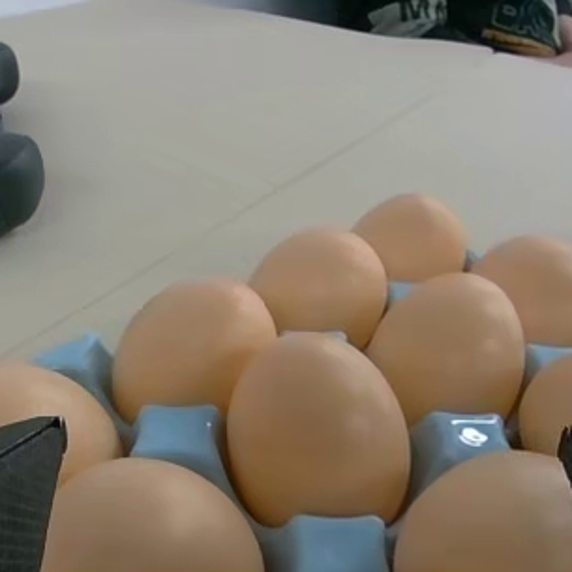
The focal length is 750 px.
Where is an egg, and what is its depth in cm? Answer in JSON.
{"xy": [316, 426], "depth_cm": 14.7}
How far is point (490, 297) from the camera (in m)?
0.186
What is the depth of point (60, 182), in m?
0.376
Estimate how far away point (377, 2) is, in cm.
93.4
